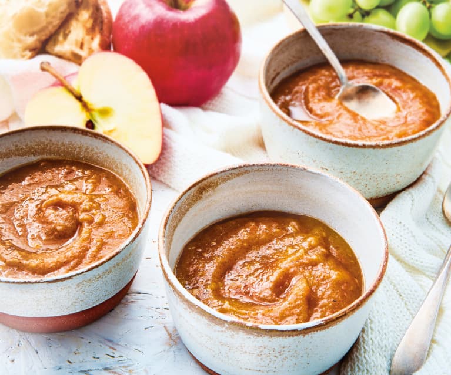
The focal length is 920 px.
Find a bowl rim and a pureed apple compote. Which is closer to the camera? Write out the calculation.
Bowl rim: at (253, 325), depth: about 39.0 cm
Pureed apple compote: at (270, 267), depth: about 43.6 cm
Compare the depths: 39.0 < 43.6
Answer: bowl rim
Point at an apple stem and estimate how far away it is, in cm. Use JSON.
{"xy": [64, 83], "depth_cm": 53.2}
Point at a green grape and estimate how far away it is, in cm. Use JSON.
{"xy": [380, 18], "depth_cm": 59.0}
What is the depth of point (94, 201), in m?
0.46
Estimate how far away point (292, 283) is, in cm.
42.9
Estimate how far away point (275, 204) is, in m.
0.47
